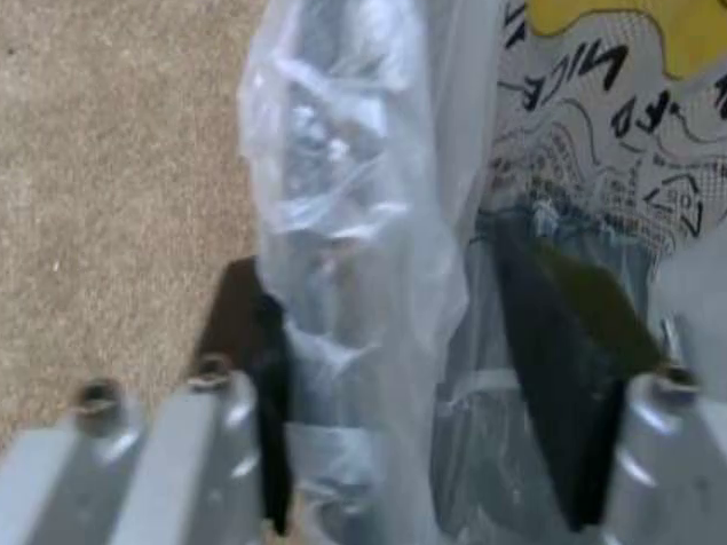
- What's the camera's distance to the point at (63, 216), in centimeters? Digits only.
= 34.9
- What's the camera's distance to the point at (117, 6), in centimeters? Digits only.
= 38.2
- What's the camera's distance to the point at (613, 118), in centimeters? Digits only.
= 22.8
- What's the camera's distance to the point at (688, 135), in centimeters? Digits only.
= 21.2
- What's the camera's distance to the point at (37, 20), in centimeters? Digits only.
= 38.0
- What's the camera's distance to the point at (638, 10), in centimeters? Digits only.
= 19.5
